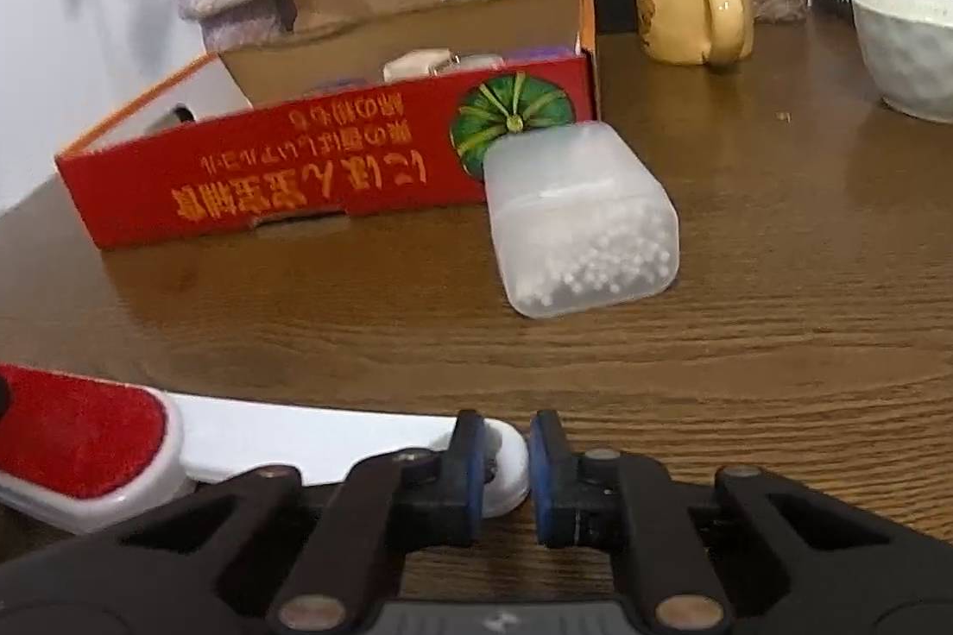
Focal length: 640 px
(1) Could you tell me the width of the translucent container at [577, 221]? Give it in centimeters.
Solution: 6 cm
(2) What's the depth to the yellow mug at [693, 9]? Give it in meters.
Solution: 0.44 m
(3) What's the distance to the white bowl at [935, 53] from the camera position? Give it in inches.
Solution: 11 in
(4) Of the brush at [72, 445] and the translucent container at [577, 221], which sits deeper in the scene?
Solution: The translucent container
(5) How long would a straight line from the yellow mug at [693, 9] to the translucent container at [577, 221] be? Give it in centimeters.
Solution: 31 cm
